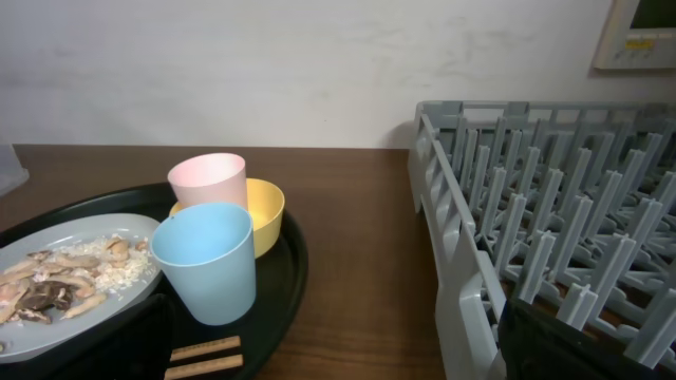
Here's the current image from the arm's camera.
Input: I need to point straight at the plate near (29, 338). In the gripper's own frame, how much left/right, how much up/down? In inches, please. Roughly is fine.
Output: 10 in left, 6 in down
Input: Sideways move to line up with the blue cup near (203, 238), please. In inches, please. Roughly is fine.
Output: 5 in left
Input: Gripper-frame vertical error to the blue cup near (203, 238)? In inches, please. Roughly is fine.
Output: 4 in down
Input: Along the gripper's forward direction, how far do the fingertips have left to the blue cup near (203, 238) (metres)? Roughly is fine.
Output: 0.18 m
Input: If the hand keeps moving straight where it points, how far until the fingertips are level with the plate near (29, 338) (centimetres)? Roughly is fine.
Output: 13 cm
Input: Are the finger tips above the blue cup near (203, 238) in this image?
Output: no
